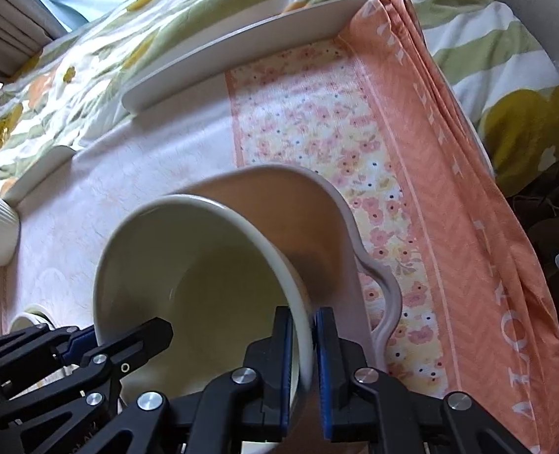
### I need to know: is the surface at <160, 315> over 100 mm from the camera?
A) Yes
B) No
A

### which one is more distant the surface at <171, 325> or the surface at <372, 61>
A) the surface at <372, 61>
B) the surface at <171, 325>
A

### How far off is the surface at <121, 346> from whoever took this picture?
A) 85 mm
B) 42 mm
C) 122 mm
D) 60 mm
C

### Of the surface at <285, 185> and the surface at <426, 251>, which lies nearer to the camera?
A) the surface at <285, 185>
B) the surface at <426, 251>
A

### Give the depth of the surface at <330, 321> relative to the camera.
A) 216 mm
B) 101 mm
B

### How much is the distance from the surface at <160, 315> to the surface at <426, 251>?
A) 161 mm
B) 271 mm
A

